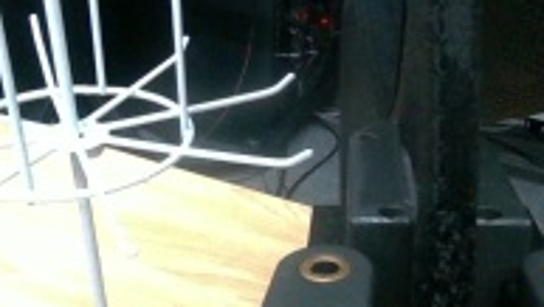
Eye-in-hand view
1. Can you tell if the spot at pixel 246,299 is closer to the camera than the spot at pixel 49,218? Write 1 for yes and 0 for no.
1
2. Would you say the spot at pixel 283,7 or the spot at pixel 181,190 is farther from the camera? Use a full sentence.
Ranking the spot at pixel 283,7 and the spot at pixel 181,190 by depth, the farther comes out as the spot at pixel 283,7.
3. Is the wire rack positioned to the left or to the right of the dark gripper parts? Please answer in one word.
Left
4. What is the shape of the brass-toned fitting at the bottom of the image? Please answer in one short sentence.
The fitting is ring-shaped.
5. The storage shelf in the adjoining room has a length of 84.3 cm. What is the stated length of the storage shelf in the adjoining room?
84.3 cm
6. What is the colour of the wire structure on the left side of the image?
White or pale grey
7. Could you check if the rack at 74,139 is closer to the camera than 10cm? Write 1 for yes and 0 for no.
0
